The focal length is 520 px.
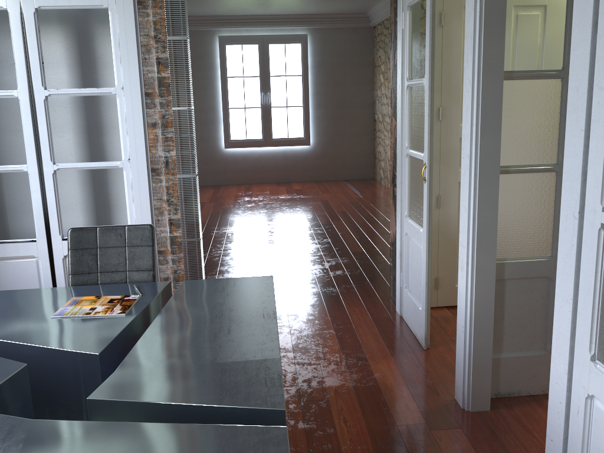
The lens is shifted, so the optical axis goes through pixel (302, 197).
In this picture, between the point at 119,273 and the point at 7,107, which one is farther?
the point at 7,107

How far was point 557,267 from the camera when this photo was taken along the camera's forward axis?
1.67m

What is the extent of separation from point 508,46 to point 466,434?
1.76 m

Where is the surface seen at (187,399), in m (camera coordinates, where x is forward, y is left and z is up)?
(1.53, 0.33, -0.59)

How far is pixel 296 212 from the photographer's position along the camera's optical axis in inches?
282

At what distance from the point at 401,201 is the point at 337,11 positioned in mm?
6360

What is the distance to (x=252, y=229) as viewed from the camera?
6308 millimetres

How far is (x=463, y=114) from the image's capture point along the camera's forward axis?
239 centimetres

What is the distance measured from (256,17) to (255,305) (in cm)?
785

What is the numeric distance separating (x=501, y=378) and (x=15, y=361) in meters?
2.18

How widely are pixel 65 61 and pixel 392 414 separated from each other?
2.84 meters

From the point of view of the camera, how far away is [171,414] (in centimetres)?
152

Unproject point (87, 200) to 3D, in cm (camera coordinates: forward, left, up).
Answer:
(349, 143, -2)

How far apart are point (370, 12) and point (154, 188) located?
7003 mm

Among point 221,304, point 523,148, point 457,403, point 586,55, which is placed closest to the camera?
point 586,55

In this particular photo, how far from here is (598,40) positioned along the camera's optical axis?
1.45 metres

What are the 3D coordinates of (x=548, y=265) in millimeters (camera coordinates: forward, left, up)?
(2541, -1201, -333)

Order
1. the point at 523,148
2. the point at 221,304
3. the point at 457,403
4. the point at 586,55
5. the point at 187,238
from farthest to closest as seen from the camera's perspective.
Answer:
1. the point at 187,238
2. the point at 457,403
3. the point at 523,148
4. the point at 221,304
5. the point at 586,55

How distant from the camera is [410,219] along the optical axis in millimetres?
3394

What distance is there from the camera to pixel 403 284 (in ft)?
11.8

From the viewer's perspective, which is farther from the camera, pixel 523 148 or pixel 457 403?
pixel 457 403

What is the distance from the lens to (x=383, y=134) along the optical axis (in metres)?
9.11

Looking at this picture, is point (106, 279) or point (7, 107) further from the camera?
point (7, 107)
